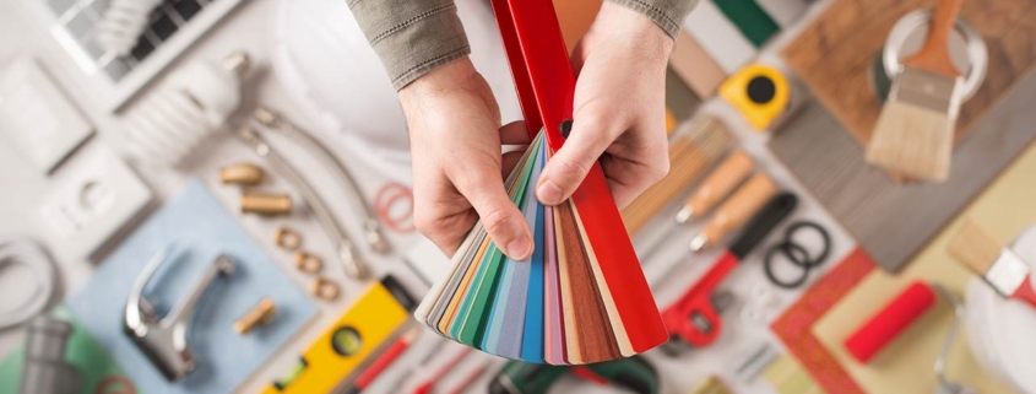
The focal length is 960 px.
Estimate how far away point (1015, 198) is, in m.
0.91
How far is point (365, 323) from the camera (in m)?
0.92
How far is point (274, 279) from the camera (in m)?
0.94
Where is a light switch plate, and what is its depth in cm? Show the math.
Pixel: (91, 203)
Endpoints: (50, 248), (126, 166)
Apparent size = sqrt((126 - 50)^2 + (248 - 166)^2) = 112 px
Real size ≈ 11.0 cm
Distance from the camera = focal length * real size / apparent size = 960 * 11.0 / 112 = 94.3 cm
